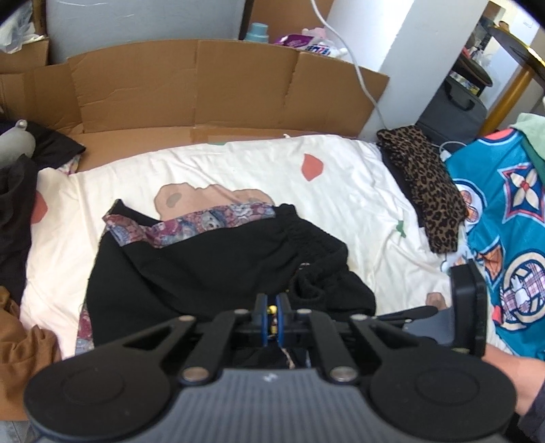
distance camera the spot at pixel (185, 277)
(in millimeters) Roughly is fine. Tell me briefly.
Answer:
Estimated at 326 mm.
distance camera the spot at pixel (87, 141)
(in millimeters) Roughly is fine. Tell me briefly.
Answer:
Estimated at 450 mm.
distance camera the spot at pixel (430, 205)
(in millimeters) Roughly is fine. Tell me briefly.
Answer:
Estimated at 489 mm.
